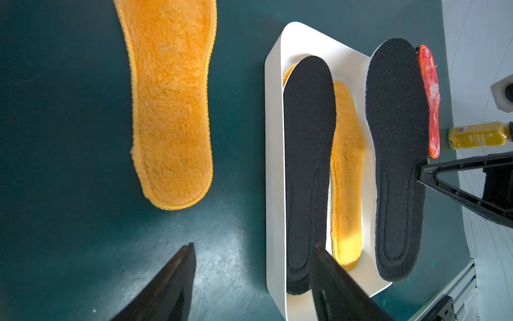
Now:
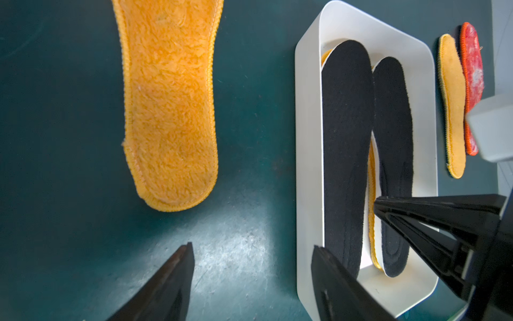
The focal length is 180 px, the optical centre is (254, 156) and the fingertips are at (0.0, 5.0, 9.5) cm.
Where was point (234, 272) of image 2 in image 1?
[228, 265]
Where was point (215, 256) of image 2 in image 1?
[211, 250]
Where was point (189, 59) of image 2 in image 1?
[187, 79]
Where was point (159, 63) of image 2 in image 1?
[163, 83]
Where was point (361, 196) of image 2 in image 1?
[325, 193]
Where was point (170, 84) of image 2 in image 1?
[172, 100]
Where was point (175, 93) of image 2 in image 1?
[176, 108]
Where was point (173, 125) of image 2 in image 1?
[174, 135]
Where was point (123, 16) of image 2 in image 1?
[133, 44]
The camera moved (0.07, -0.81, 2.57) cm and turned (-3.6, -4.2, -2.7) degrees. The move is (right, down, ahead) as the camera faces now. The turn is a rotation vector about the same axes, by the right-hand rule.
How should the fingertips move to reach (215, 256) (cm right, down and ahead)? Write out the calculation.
Same point in image 1: (211, 250)
Lens distortion: small
With the camera's turn undone = (211, 250) rotated by (3.6, 4.2, 2.7) degrees = (222, 233)
Shift in y = 233 − 256 = -23 px
Pixels from centre = 233 − 156 = 77 px
Depth = (focal length × move down − pixels from centre × move ahead) ÷ shift = (180 × (-0.81) − 77 × 2.57) ÷ (-23) = (-145.8 − 197.89) ÷ (-23) = -343.69 ÷ (-23) = 14.9 cm
Right of the camera ≈ -3.3 cm
Down from the camera ≈ 7.7 cm
Offset = (right, down, depth) − fingertips = (-3.3, 7.7, 14.9) − (0.0, 5.0, 9.5) = (-3.3, 2.7, 5.4) cm
Would closing now pinch that exact spot? no
